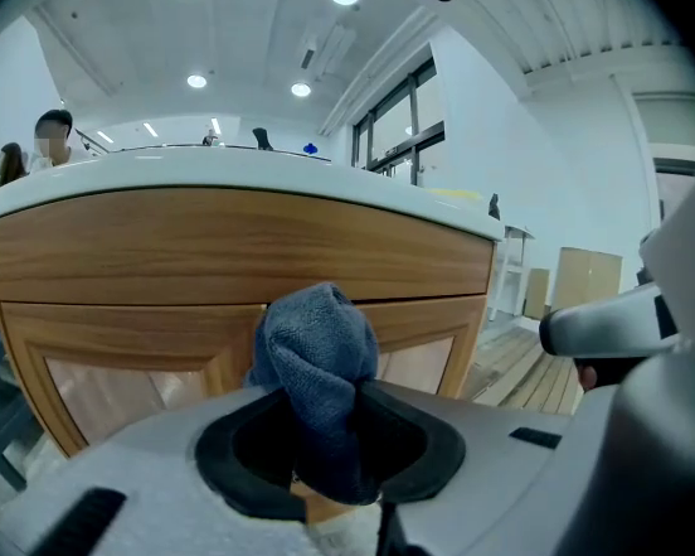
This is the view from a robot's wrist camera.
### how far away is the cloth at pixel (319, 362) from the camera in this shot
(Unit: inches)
Looking through the camera, the cloth at pixel (319, 362) is about 3.1 in away.

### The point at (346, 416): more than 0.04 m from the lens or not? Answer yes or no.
yes

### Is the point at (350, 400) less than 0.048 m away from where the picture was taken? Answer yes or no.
no

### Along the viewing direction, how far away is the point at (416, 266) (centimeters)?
From where the picture was taken, the point at (416, 266) is about 16.7 cm away.

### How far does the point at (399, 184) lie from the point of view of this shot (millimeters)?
From the lens, the point at (399, 184) is about 142 mm away.

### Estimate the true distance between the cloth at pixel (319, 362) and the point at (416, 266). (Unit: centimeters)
The point at (416, 266) lies at a distance from the cloth at pixel (319, 362) of about 12.4 cm.

